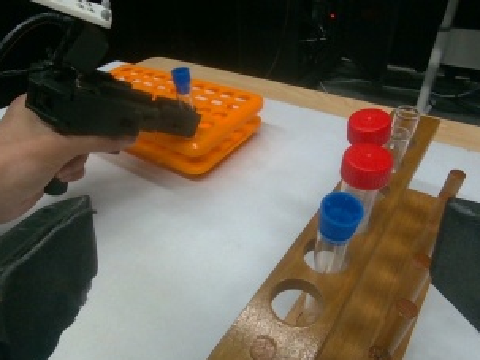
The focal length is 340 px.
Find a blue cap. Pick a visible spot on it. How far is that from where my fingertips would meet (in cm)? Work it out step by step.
Where the fingertips would meet: pixel (254, 216), depth ≈ 11.2 cm
Blue cap: pixel (341, 208), depth ≈ 13.8 cm
Forward = object depth - fingertip depth = 13.8 - 11.2 = 2.6 cm
Right of the fingertips ≈ 3.7 cm
Down from the fingertips ≈ -0.1 cm
Straight-line distance = √(forward² + right² + down²) = √(2.6² + 3.7² + (-0.1)²) = 4.5 cm
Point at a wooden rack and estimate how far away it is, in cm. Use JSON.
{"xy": [271, 348], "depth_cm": 13.4}
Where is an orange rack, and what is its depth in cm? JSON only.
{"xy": [228, 107], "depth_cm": 38.2}
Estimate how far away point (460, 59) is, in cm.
142.0
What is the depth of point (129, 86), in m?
0.313
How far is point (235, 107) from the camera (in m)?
0.382
